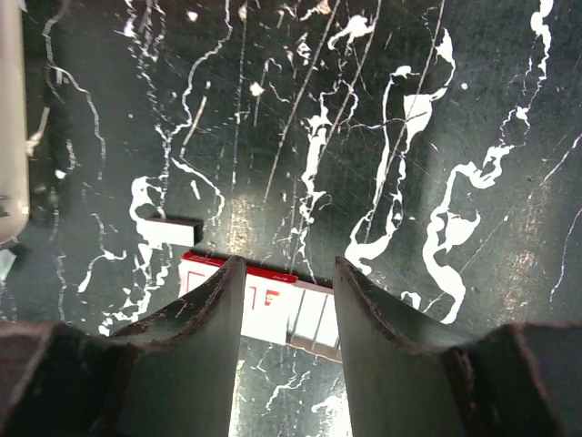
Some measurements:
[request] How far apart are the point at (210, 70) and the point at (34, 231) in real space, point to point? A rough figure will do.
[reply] 16 cm
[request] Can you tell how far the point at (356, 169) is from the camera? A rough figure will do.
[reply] 18 cm
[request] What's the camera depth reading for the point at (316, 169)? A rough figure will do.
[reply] 19 cm
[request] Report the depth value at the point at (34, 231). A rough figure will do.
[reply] 23 cm
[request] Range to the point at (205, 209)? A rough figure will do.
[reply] 20 cm
